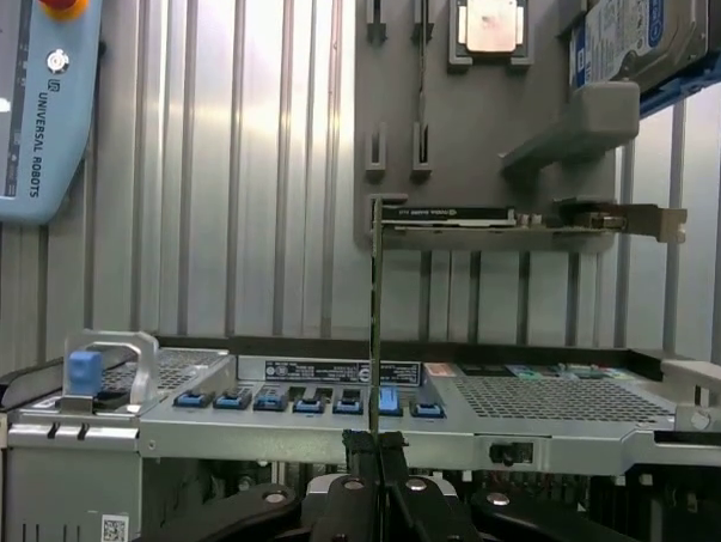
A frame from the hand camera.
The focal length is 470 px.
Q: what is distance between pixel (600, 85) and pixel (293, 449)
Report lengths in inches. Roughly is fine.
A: Close to 9 in.
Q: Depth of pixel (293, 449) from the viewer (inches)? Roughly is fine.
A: Pixel (293, 449) sits about 8 in away.
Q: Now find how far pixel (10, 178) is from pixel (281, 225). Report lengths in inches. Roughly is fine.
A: About 8 in, straight-line.
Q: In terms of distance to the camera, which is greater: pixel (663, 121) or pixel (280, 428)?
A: Pixel (663, 121) is further.
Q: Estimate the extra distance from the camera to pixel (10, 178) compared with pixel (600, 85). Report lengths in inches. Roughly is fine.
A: About 4 in.
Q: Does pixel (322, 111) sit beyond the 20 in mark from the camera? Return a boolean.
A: False
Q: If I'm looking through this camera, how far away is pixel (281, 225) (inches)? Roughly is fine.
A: About 15 in.
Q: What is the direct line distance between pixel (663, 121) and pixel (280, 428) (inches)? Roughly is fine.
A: They're about 15 in apart.
